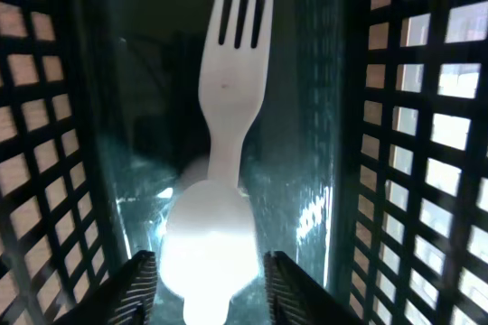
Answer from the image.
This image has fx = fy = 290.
- how far r the fingers from the white fork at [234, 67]
[A] 12.8 cm
[B] 7.3 cm
[C] 4.1 cm
- [B] 7.3 cm
